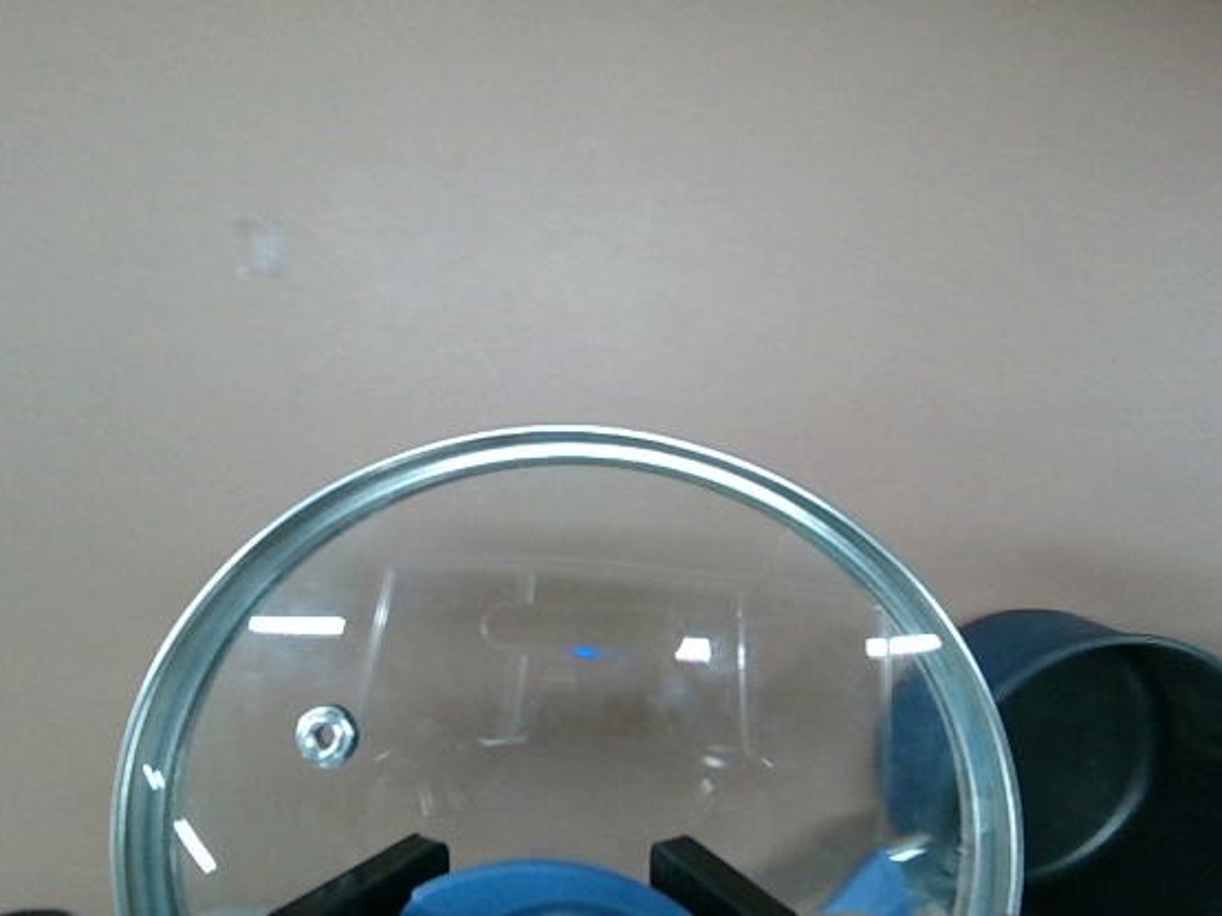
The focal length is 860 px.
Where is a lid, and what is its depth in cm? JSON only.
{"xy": [509, 714], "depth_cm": 47.0}
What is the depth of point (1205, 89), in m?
0.425
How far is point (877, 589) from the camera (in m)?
0.231
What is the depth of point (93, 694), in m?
0.421
